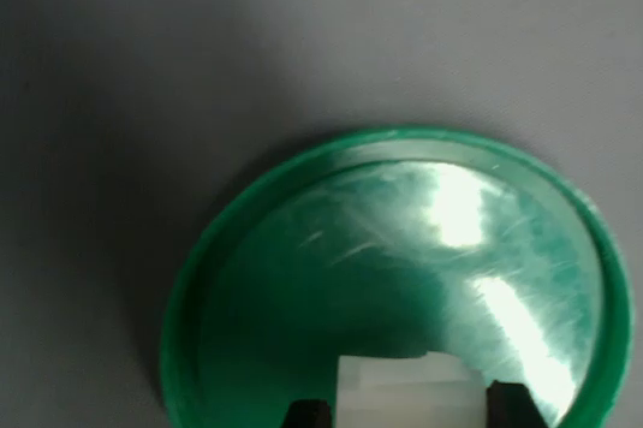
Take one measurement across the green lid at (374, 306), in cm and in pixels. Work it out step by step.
Physical size ≈ 8.3 cm
Edges: (162, 332), (625, 277)
Size in the image = √((625 − 162)² + (332 − 277)²) = 466 px
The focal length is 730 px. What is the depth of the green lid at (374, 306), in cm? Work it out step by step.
Depth = focal length × physical size / size in the image = 730 × 8.3 / 466 = 13.0 cm
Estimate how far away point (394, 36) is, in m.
0.116
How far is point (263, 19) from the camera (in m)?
0.113
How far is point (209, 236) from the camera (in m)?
0.123
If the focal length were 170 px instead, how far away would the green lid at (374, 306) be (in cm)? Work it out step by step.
Depth = focal length × physical size / size in the image = 170 × 8.3 / 466 = 3.0 cm
